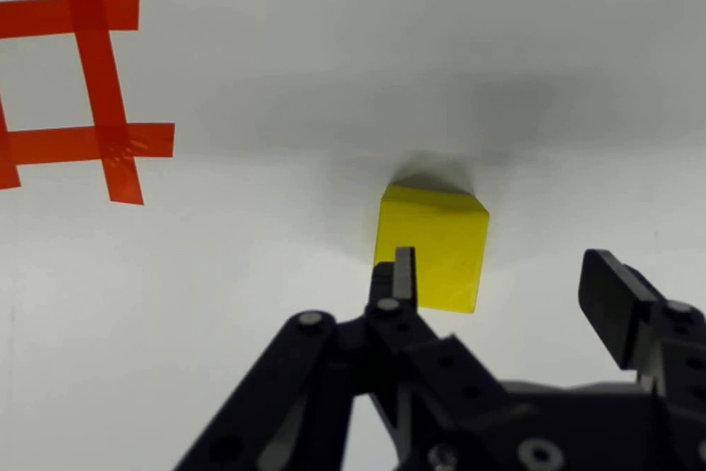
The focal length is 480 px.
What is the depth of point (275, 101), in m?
0.258
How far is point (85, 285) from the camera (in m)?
0.280
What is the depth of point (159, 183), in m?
0.268
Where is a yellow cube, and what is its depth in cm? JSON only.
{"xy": [433, 221], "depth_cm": 21.9}
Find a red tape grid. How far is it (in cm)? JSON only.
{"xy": [88, 14], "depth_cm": 25.2}
